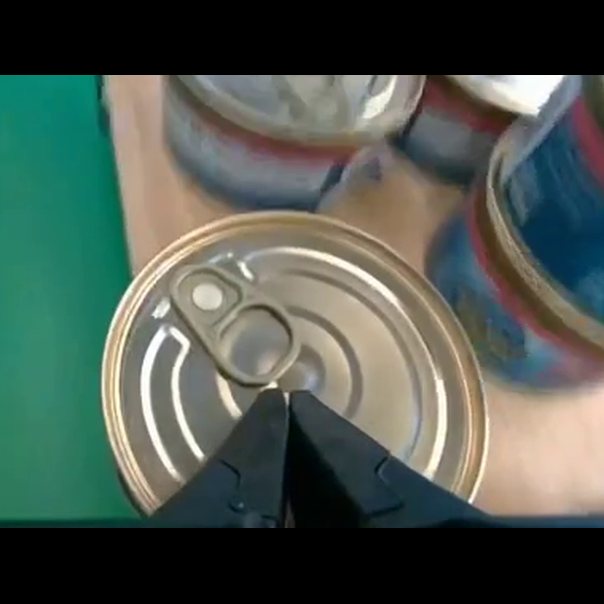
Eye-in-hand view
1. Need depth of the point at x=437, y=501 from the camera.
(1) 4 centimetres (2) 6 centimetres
(2)
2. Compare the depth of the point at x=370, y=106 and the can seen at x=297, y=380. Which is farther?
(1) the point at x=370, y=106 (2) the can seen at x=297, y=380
(1)
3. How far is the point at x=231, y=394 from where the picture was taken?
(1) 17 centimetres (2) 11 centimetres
(2)
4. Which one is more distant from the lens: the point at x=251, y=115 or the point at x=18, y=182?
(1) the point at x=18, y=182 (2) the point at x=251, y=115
(1)
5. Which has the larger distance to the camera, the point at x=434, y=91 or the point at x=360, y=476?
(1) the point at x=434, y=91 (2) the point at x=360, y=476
(1)
